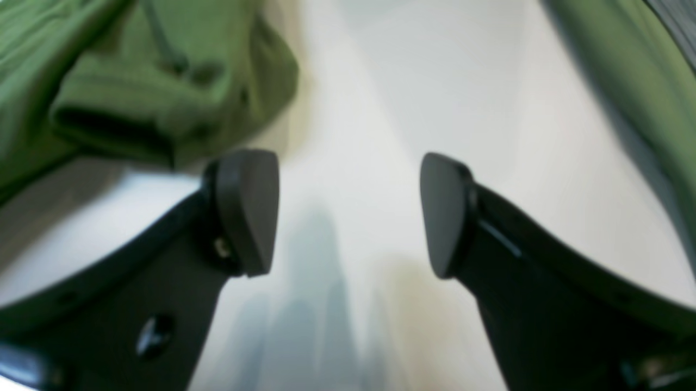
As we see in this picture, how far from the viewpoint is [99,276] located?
0.055 meters

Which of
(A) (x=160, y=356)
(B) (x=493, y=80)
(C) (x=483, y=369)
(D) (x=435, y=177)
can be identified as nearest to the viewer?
(A) (x=160, y=356)

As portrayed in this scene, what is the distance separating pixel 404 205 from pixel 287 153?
8.1cm

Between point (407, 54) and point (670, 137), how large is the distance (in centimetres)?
16.7

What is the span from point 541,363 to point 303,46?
240mm

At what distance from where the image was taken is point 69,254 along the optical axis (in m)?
0.174

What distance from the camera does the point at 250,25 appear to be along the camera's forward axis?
191 mm

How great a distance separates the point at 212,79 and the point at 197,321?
145 millimetres

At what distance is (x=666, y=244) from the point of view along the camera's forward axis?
161mm

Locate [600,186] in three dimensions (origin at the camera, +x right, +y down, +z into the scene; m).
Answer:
(0.149, -0.006, 0.175)

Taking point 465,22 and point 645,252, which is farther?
point 465,22

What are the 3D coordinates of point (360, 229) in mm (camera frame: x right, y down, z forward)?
(7, 19, 172)

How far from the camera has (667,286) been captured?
0.501ft

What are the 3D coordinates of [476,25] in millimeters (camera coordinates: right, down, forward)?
(99, -133, 231)

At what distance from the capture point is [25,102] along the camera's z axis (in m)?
0.161

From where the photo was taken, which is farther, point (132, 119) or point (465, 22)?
point (465, 22)

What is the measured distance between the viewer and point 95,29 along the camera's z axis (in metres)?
0.183

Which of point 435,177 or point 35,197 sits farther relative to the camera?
point 35,197

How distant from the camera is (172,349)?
0.066 metres

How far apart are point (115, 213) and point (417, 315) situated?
0.621ft

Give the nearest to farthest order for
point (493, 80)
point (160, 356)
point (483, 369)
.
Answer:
point (160, 356), point (483, 369), point (493, 80)

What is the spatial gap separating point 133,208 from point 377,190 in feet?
0.496

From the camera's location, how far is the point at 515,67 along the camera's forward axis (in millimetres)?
213
